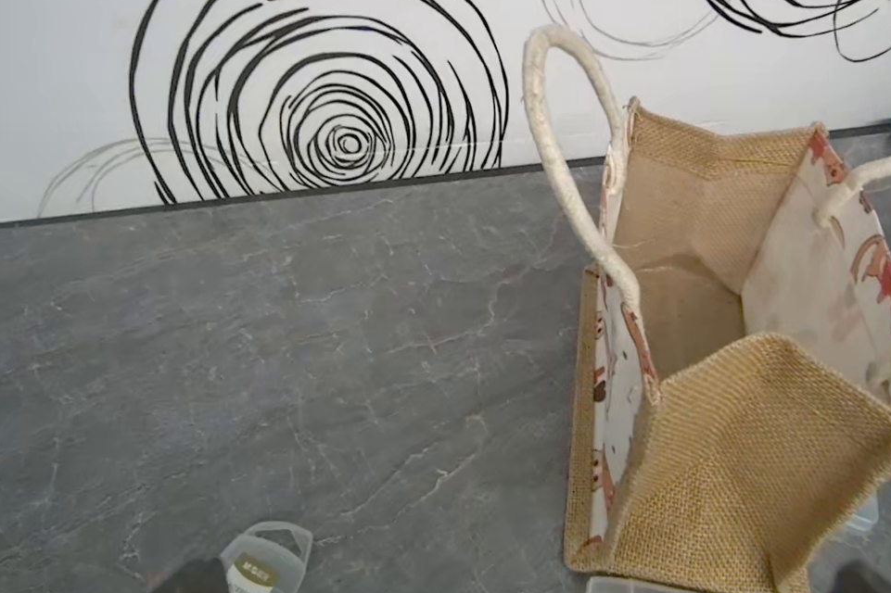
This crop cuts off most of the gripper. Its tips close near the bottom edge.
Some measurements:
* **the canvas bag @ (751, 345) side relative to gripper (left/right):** right
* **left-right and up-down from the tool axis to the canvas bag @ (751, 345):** 4in right, 3in down
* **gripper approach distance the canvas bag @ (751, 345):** 6in
